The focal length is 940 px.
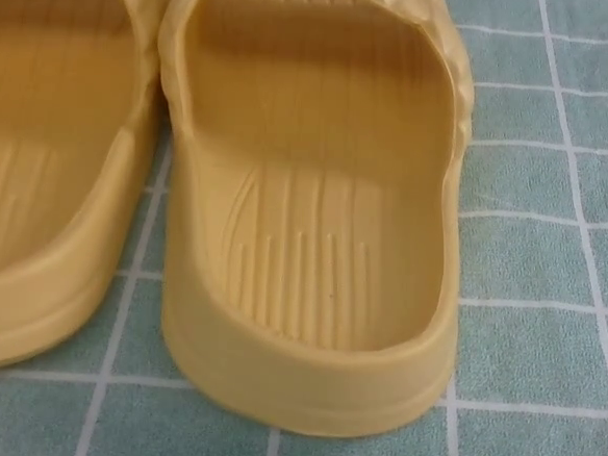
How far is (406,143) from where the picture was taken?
0.32 metres

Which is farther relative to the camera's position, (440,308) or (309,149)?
(309,149)

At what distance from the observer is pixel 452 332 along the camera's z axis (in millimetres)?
249

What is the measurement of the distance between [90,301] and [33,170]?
6.0 cm

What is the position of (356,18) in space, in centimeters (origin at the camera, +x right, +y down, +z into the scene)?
(2.1, -8.1, 37.0)

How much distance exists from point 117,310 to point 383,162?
0.10 m

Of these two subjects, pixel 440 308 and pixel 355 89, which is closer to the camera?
pixel 440 308

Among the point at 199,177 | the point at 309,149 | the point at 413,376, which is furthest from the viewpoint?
the point at 309,149

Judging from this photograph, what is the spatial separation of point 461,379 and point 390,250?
44 mm

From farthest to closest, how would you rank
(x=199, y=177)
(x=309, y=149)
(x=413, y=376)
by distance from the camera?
(x=309, y=149) → (x=199, y=177) → (x=413, y=376)

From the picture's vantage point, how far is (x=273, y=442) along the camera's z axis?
0.813ft

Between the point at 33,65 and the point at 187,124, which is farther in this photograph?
the point at 33,65

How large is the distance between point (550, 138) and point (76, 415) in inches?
7.83

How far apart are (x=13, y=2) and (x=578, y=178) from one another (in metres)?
0.22

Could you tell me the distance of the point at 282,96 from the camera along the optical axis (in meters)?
0.34

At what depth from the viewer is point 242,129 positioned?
0.33 metres

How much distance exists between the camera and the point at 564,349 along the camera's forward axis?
27.5cm

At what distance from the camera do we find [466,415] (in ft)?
0.84

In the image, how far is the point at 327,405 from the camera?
0.761 ft

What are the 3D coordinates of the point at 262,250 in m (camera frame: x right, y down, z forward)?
(-0.012, 0.007, 0.282)

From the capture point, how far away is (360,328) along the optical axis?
0.846 feet

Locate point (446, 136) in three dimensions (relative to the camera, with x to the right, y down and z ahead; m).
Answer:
(0.046, -0.029, 0.301)

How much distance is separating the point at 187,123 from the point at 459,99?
0.282 feet
